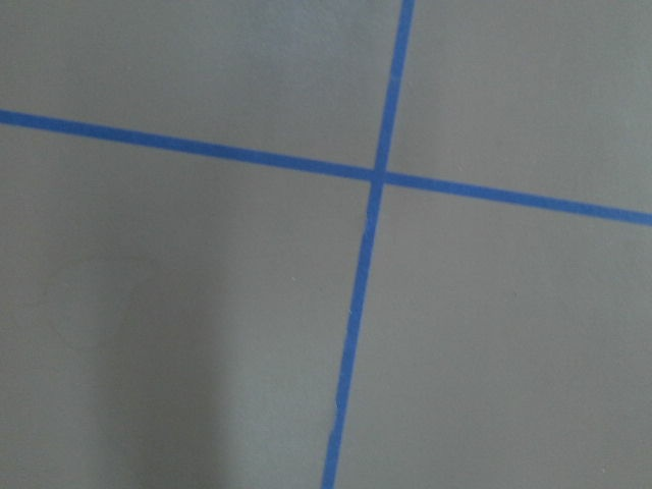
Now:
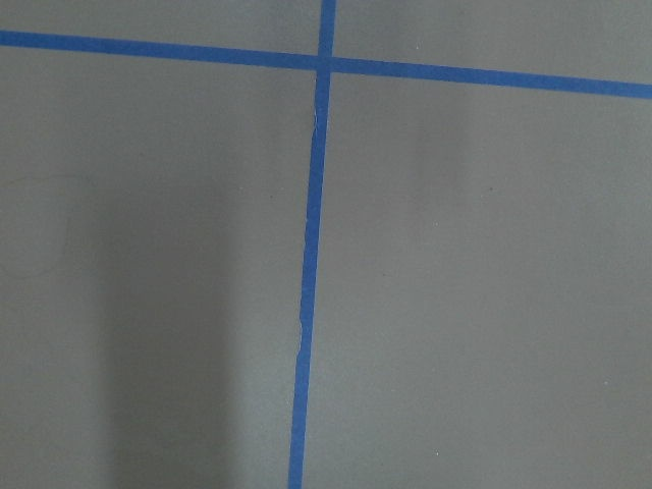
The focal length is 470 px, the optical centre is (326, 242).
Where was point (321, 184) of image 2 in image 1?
[366, 281]
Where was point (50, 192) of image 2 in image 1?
[121, 270]
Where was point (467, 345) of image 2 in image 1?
[484, 435]
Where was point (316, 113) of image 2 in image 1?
[367, 218]
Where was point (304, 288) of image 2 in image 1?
[343, 374]
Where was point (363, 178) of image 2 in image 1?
[403, 279]
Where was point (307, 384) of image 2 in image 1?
[338, 462]
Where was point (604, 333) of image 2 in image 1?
[605, 431]
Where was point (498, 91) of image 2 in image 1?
[526, 211]
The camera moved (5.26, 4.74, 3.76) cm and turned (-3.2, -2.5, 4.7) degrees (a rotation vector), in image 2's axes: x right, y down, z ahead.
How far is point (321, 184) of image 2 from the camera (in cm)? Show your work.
Same point in image 1: (366, 281)
Lens distortion: small
With the camera's turn undone = (366, 281) rotated by (3.2, 2.5, -4.7) degrees = (389, 251)
Shift in x = 389 - 321 = 68 px
Pixels from centre = 389 - 326 = 63 px
Depth = (focal length * move right - pixels from centre * move ahead) / shift = (470 * 5.26 - 63 * 3.76) / 68 = (2472.2 - 236.88) / 68 = 2235.32 / 68 = 32.9 cm
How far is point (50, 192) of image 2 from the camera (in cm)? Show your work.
Same point in image 1: (121, 270)
Lens distortion: small
With the camera's turn undone = (121, 270) rotated by (3.2, 2.5, -4.7) degrees = (147, 259)
Shift in x = 147 - 50 = 97 px
Pixels from centre = 147 - 326 = -179 px
Depth = (focal length * move right - pixels from centre * move ahead) / shift = (470 * 5.26 - (-179) * 3.76) / 97 = (2472.2 - (-673.04)) / 97 = 3145.24 / 97 = 32.4 cm
